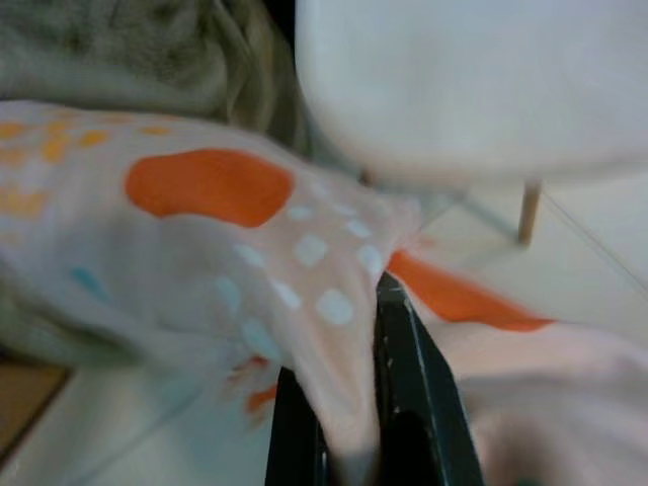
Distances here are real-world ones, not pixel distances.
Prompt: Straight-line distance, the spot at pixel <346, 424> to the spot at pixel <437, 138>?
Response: 0.445m

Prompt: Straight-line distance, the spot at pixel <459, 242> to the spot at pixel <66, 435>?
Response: 0.869m

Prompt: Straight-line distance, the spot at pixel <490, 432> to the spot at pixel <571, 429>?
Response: 0.017m

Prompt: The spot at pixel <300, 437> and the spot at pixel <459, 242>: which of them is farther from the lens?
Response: The spot at pixel <459, 242>

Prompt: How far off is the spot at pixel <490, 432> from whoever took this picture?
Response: 0.092m

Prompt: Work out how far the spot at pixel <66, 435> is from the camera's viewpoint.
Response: 0.808m

